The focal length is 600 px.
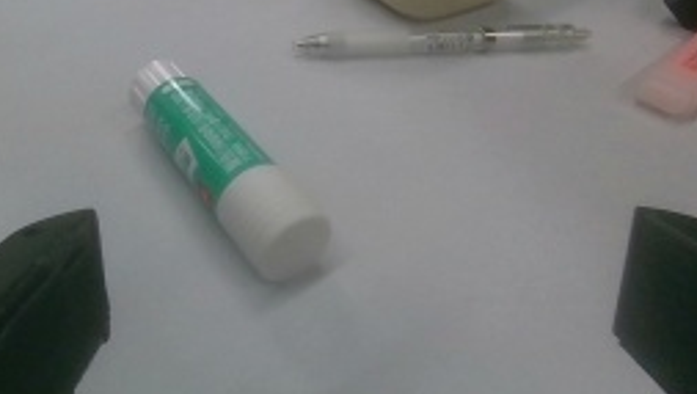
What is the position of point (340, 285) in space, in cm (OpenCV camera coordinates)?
(-0.3, 2.7, 18.6)

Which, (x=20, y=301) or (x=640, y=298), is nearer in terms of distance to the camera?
(x=20, y=301)

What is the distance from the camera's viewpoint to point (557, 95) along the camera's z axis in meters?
0.275

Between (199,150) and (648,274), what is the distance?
0.139 meters

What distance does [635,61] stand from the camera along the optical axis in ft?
0.995

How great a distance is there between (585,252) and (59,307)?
177 mm

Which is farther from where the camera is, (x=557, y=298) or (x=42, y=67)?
(x=42, y=67)

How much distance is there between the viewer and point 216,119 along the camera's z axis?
0.647 ft

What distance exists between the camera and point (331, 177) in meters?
0.221

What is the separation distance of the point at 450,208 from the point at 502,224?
19mm

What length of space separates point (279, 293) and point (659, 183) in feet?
0.509

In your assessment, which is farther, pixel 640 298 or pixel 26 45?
pixel 26 45

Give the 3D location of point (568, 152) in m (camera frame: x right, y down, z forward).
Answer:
(0.088, -0.018, 0.246)

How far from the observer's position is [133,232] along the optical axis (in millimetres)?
191

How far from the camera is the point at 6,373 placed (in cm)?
6.2

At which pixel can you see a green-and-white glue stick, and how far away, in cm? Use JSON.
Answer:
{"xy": [230, 166], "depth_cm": 18.3}

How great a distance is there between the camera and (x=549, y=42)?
302 mm

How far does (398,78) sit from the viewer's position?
27.2 cm
